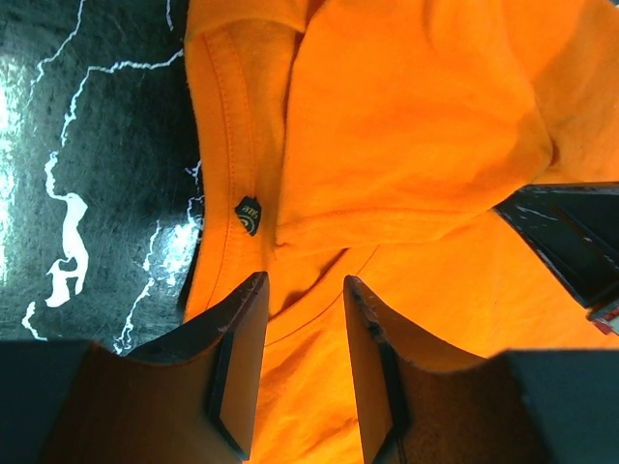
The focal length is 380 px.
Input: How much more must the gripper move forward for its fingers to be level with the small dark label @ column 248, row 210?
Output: About 0.035 meters.
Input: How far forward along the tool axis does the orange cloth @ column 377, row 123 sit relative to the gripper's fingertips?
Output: Around 0.072 meters to go.
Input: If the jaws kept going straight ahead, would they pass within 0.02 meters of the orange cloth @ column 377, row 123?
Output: no
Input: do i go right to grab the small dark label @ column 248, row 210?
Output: no
